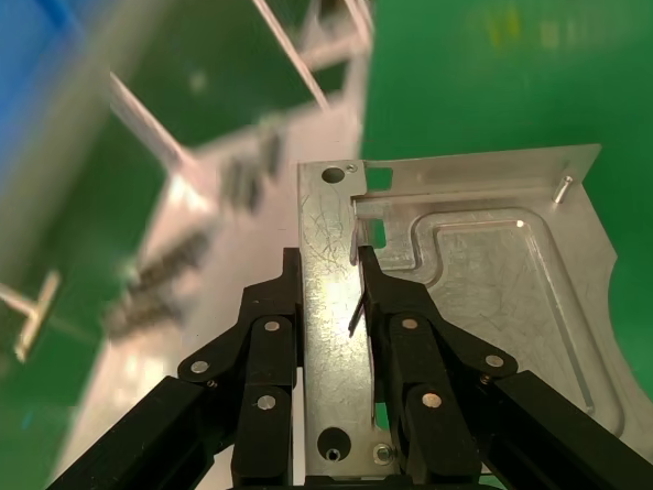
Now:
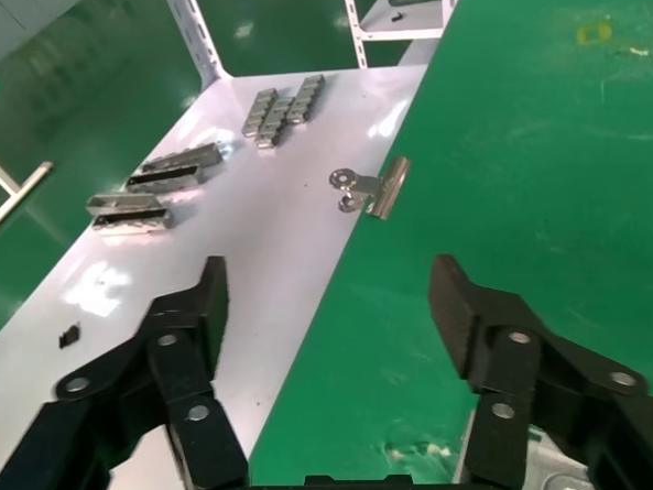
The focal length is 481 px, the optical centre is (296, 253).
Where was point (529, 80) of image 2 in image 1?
[459, 95]
